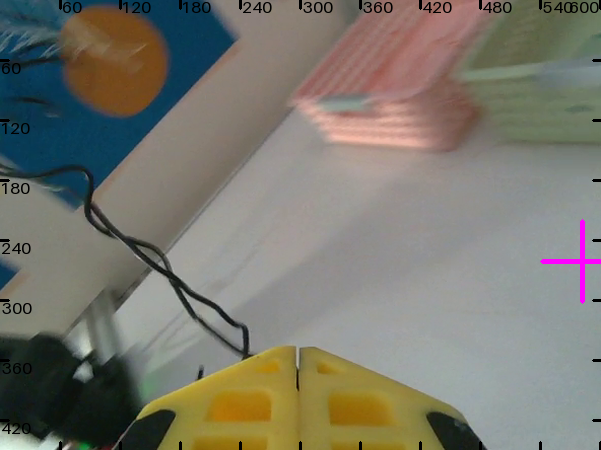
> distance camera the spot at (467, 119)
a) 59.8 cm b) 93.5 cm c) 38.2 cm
c
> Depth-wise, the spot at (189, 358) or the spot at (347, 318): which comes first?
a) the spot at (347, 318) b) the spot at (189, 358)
a
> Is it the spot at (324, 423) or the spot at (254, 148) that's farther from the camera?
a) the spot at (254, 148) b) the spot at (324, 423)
a
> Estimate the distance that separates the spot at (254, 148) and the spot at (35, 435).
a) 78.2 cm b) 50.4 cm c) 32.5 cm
b
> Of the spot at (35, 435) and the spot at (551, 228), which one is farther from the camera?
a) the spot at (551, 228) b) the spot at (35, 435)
b
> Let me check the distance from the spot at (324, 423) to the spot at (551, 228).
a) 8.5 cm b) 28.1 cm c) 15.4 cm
b
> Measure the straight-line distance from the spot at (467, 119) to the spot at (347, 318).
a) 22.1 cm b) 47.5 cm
a
